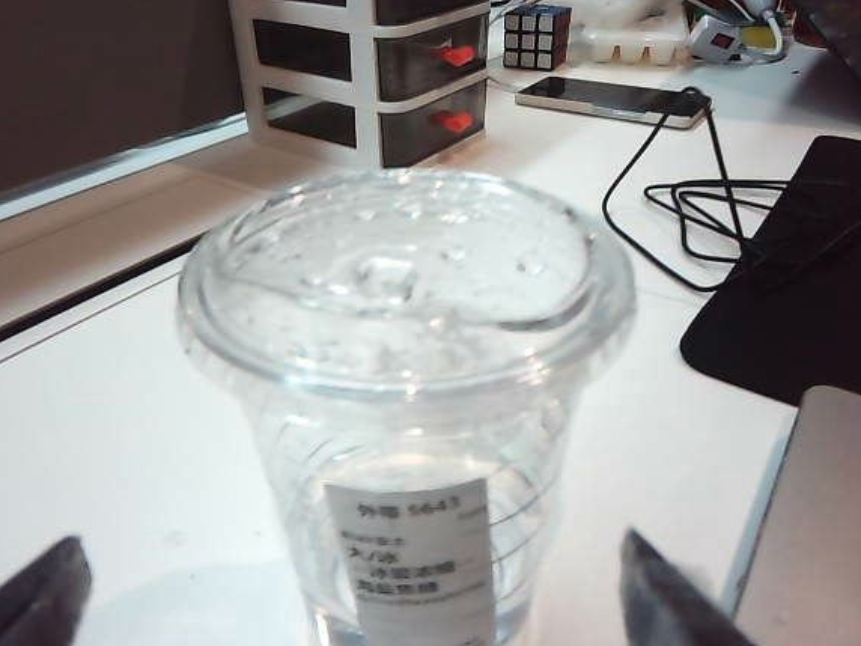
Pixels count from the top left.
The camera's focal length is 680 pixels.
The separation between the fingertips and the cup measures 5 cm.
